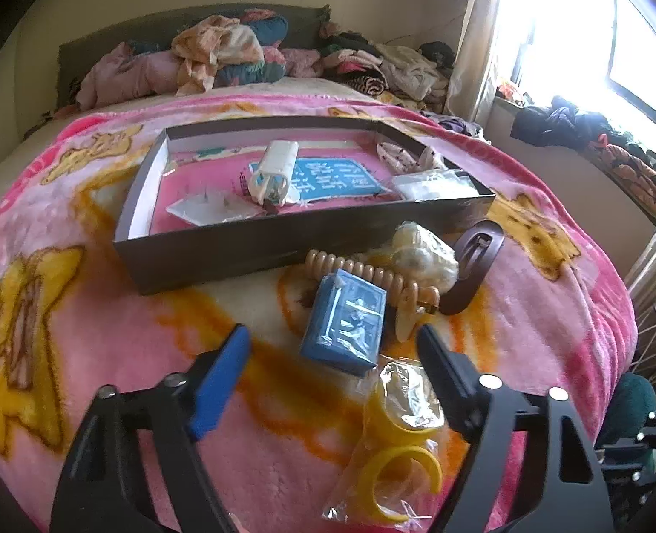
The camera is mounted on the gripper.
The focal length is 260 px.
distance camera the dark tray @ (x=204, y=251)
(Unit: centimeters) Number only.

12.4

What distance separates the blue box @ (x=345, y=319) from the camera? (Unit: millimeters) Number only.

108

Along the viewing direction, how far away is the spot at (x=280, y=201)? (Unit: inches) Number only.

7.4

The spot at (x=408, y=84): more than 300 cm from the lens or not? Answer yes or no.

no

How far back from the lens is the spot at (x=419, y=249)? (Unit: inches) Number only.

5.5

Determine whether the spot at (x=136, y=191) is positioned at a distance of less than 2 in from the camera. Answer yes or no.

no

